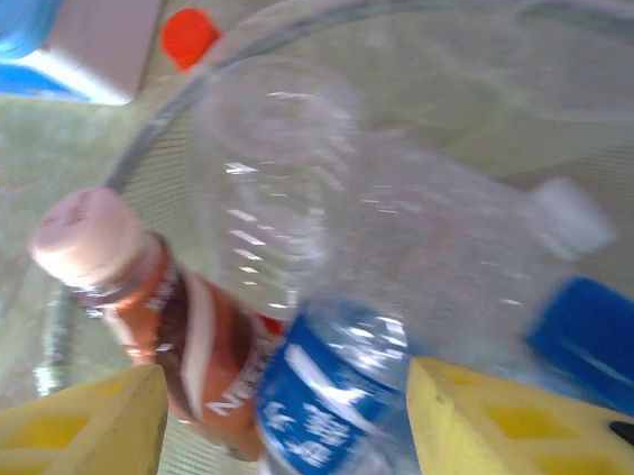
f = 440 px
(1) Suppose the blue-labelled bottle at pixel (332, 401) is moved to where the brown bottle at pixel (174, 322) now sits. Which way does it go in the image, right or left?
Solution: left
(2) If the column index for the brown bottle at pixel (174, 322) were accidentally copied from the blue-labelled bottle at pixel (332, 401), would it be too small or too large, with columns numbered left to right?
Solution: too large
(3) If this photo were rotated 180 degrees, which would then sit nearer the bottom edge, the brown bottle at pixel (174, 322) or the blue-labelled bottle at pixel (332, 401)?
Solution: the brown bottle
